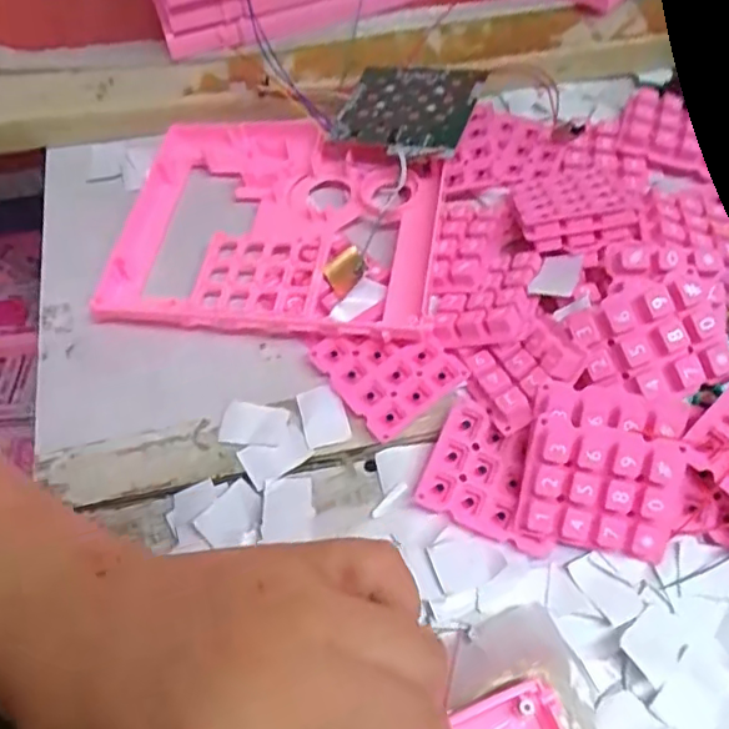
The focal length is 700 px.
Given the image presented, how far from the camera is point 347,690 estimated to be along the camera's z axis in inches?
6.96

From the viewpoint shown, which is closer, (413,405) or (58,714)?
(58,714)

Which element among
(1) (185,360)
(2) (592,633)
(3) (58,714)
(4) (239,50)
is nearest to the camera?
(3) (58,714)

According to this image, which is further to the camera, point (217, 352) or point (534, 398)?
point (217, 352)

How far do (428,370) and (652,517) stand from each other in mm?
109

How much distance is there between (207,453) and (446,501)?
0.351 feet

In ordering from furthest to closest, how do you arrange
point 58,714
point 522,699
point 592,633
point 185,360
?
1. point 185,360
2. point 592,633
3. point 522,699
4. point 58,714

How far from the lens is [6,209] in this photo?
41.98 inches

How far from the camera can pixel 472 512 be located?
294 millimetres

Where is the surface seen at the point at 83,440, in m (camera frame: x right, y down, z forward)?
(-0.127, 0.034, 0.316)

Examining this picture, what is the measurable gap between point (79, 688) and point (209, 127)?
0.306 meters

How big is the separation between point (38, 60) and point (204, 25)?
10.5cm

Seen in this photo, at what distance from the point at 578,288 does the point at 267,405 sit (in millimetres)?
149

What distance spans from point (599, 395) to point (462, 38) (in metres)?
0.235

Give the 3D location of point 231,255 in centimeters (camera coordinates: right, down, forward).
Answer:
(-6.7, -5.5, 35.3)

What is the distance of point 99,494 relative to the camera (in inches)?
12.02

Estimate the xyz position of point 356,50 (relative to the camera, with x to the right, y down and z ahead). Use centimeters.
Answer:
(-0.5, -18.3, 40.7)

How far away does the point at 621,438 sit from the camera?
276 millimetres

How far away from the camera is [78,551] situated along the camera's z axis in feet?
0.695

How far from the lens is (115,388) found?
32.9 cm

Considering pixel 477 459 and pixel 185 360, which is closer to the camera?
pixel 477 459

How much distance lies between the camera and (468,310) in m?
0.321

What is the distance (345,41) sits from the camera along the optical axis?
412mm
